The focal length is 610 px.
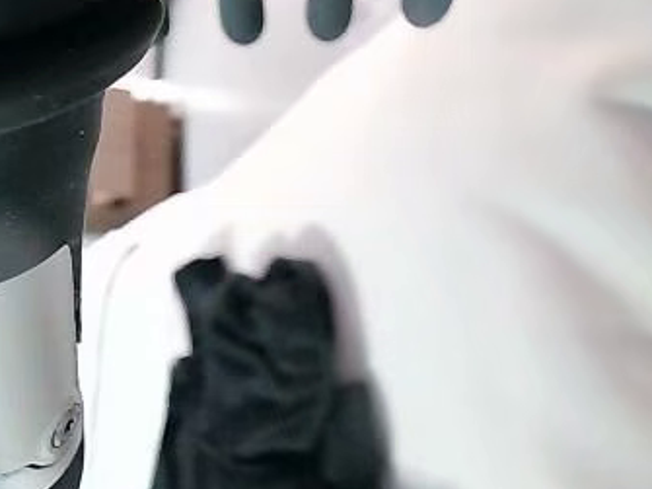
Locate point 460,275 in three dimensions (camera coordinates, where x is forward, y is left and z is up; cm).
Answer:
(38.8, -7.9, -1.7)

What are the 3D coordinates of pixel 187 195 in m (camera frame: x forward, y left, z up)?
(0.716, 0.163, 0.058)

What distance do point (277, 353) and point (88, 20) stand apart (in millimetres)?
382

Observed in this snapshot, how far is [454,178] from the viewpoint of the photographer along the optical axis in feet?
1.313

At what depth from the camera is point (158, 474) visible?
460 millimetres

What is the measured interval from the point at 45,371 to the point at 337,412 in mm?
339

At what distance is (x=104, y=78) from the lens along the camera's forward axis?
0.060 metres

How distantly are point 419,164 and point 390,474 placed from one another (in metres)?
0.192

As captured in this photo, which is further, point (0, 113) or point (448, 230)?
point (448, 230)

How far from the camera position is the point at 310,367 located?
1.348ft

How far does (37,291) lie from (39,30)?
3.1 centimetres

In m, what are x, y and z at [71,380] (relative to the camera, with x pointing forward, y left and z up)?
(0.083, 0.035, -0.019)

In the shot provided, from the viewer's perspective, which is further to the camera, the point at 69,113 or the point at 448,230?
the point at 448,230

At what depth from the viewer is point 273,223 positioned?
1.710 feet

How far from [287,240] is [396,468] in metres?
0.185

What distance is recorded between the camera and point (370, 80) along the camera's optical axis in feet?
1.561

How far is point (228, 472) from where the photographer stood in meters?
0.408

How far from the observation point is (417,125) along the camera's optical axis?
0.425m

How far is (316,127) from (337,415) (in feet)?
0.760

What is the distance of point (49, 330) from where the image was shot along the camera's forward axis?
74mm
